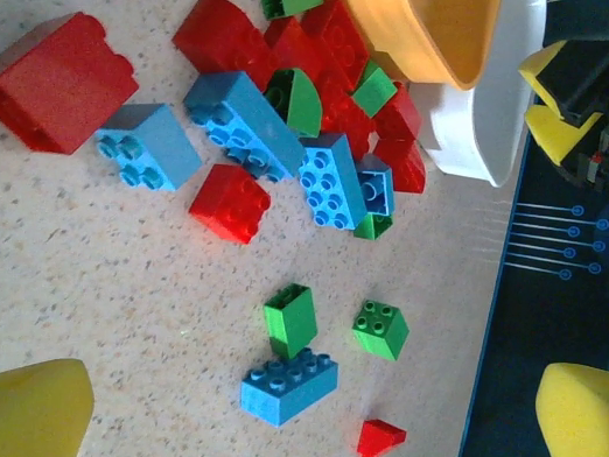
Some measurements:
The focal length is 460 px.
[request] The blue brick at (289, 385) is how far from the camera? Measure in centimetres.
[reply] Close to 28.2 centimetres.
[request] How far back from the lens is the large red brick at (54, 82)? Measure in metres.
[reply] 0.147 metres or so.
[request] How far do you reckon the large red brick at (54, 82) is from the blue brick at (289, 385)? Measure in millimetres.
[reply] It comes to 211 millimetres.
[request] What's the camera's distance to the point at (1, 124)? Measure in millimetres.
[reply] About 164 millimetres from the camera.
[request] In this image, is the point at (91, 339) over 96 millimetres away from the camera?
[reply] yes
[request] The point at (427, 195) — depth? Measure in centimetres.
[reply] It's roughly 47.4 centimetres from the lens.
